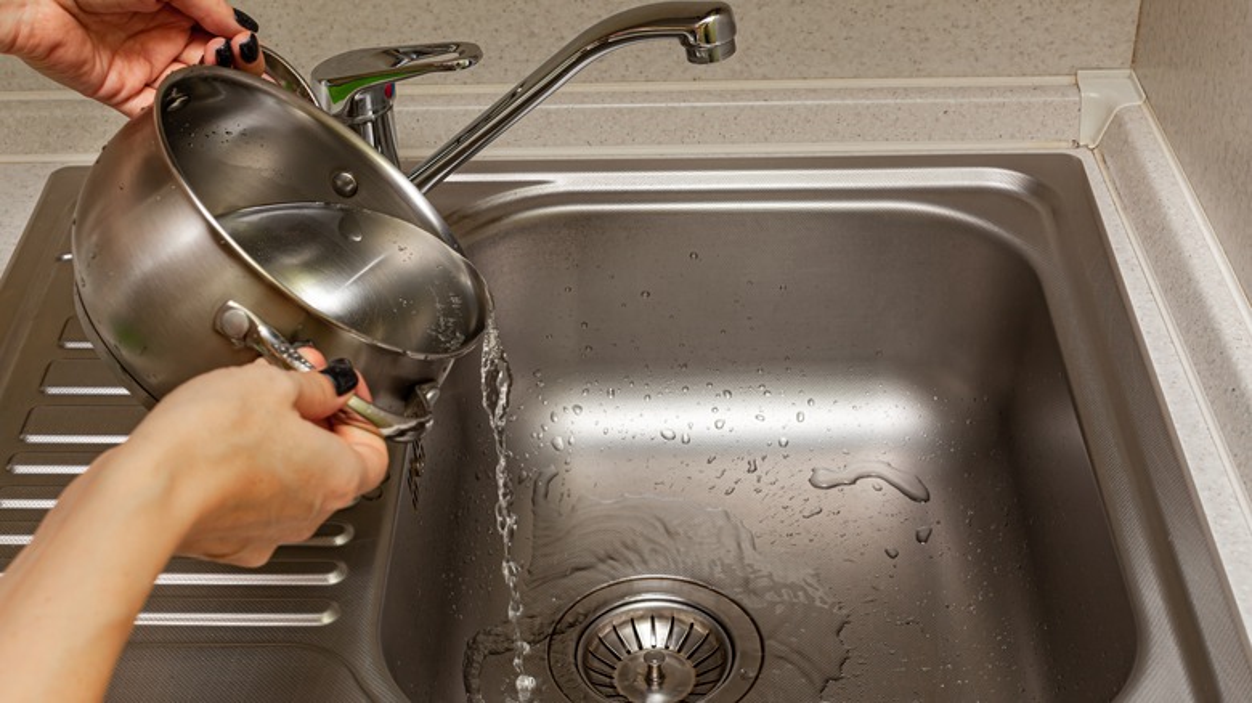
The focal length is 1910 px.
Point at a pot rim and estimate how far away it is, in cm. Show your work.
Pixel: (357, 146)
Edge pixels: (167, 76), (472, 349)
Apparent size = sqrt((472 - 167)^2 + (349 - 76)^2) = 409 px
Real size: about 20.1 cm
Depth = focal length * real size / apparent size = 1910 * 20.1 / 409 = 93.9 cm
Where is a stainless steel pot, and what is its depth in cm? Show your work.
Pixel: (211, 270)
Edge pixels: (82, 190), (483, 321)
Apparent size = sqrt((483 - 82)^2 + (321 - 190)^2) = 422 px
Real size: about 19.6 cm
Depth = focal length * real size / apparent size = 1910 * 19.6 / 422 = 88.7 cm
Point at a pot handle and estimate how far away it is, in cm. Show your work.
Pixel: (292, 360)
Edge pixels: (217, 312), (421, 435)
Apparent size = sqrt((421 - 217)^2 + (435 - 312)^2) = 238 px
Real size: about 10.6 cm
Depth = focal length * real size / apparent size = 1910 * 10.6 / 238 = 85.1 cm
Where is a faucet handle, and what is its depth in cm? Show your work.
Pixel: (384, 71)
Edge pixels: (313, 89), (477, 47)
Apparent size = sqrt((477 - 313)^2 + (89 - 47)^2) = 169 px
Real size: about 9.6 cm
Depth = focal length * real size / apparent size = 1910 * 9.6 / 169 = 108.5 cm
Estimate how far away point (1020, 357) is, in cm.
121.3
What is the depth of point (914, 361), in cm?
129.3
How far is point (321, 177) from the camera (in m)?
0.979
